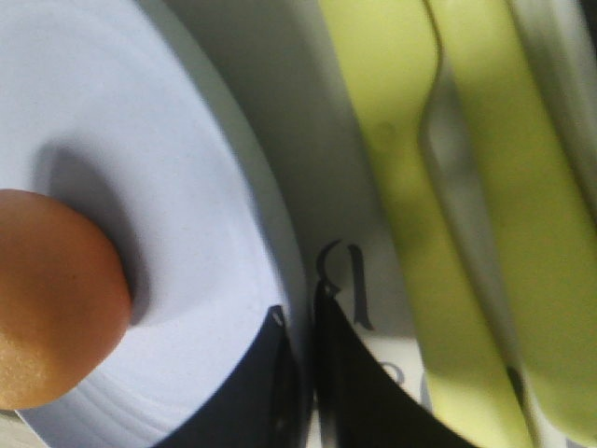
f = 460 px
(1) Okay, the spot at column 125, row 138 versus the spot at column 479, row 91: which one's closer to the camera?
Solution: the spot at column 479, row 91
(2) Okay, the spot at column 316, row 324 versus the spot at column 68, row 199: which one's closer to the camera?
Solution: the spot at column 316, row 324
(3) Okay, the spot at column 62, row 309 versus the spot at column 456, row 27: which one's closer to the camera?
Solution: the spot at column 456, row 27
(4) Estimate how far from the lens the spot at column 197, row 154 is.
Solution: approx. 0.129 m
